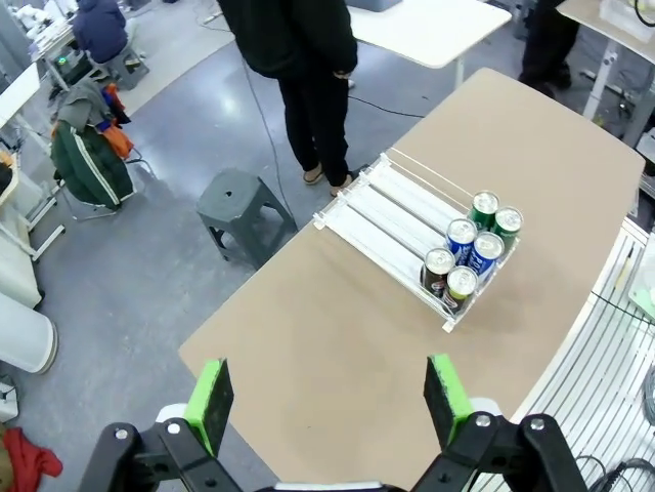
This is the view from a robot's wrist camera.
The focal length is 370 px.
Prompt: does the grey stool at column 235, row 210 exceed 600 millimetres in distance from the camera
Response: Yes.

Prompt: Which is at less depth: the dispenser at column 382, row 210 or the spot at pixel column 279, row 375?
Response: The spot at pixel column 279, row 375.

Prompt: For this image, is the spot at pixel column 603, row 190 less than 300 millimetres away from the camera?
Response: No.

